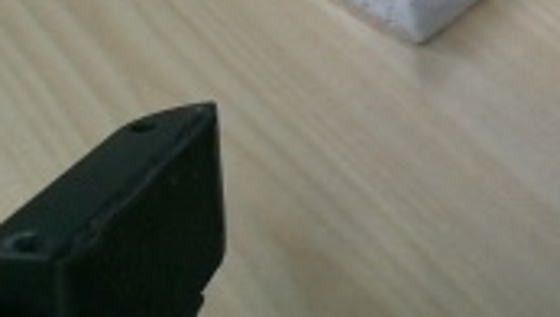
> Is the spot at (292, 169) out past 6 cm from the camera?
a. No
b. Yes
b
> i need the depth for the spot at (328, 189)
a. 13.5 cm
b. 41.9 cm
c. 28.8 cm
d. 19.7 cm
a
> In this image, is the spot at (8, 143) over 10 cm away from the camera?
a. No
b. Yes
b
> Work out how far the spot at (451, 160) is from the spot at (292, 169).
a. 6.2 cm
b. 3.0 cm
b
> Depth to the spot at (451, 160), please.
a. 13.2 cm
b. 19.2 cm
a
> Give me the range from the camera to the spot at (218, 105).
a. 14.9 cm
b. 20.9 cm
a
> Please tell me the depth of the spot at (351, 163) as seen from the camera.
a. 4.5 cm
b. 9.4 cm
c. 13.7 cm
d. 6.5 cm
c
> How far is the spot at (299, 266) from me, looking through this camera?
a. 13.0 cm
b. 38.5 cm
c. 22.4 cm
a
